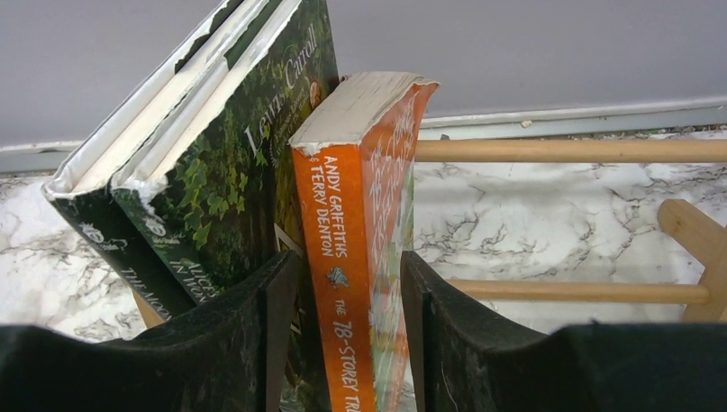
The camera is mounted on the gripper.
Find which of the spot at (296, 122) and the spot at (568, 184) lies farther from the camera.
spot at (568, 184)
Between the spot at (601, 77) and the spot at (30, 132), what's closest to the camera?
spot at (601, 77)
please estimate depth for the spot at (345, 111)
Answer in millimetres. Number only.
148
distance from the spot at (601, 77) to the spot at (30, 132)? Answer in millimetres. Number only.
589
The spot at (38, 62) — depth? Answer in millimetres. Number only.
324
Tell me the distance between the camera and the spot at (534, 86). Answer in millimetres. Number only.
368
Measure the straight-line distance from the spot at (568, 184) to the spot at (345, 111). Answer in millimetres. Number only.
304
